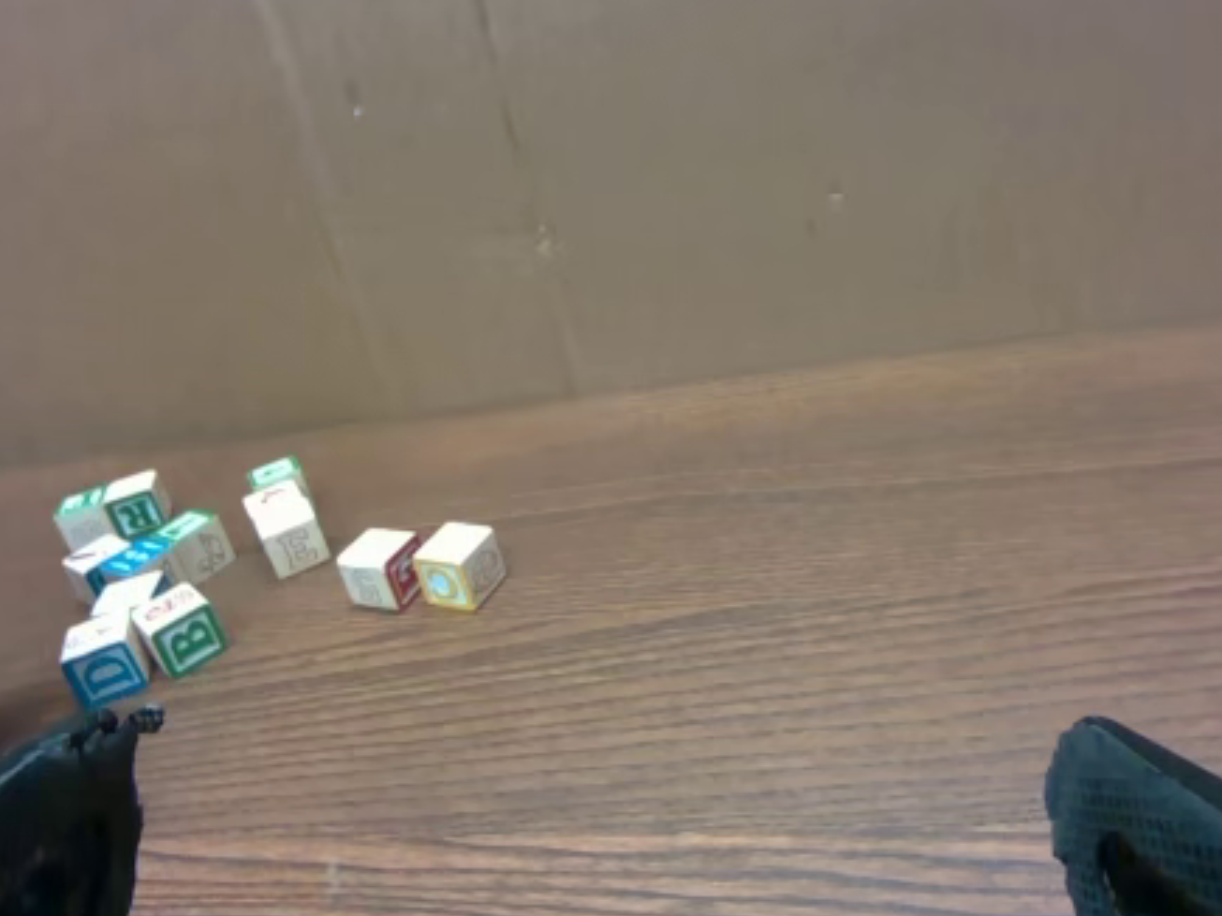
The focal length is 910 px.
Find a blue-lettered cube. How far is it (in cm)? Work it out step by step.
Pixel: (102, 650)
Edge pixels: (90, 622), (118, 699)
Size in pixels = sqrt((118 - 90)**2 + (699 - 622)**2) = 82 px
Physical size ~ 3.9 cm
Depth = focal length * physical size / size in pixels = 910 * 3.9 / 82 = 43.3 cm
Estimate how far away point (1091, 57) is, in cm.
50.9
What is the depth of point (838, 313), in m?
0.601
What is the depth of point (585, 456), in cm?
56.7
